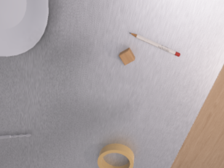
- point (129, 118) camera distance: 17.9 inches
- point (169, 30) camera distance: 14.1 inches
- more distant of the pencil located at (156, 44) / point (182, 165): Point (182, 165)
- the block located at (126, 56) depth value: 14.5 inches
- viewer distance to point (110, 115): 18.0 inches
